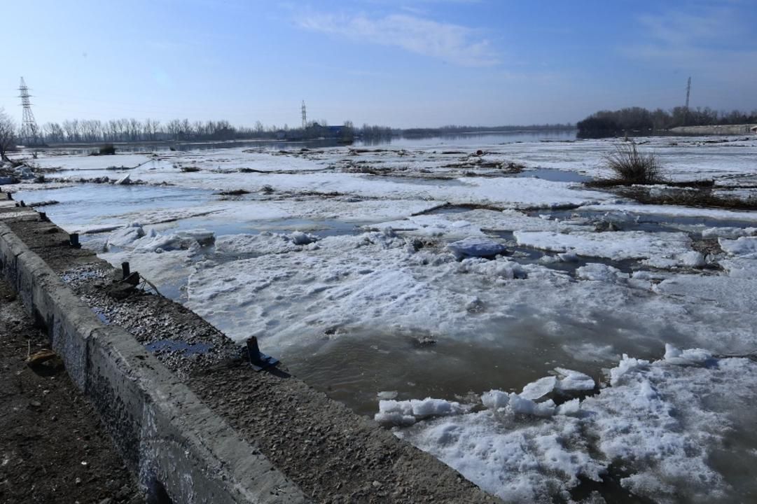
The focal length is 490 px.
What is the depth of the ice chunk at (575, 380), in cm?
384.6
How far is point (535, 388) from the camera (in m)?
3.777
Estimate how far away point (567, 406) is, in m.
3.473
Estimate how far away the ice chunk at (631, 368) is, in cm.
405.9
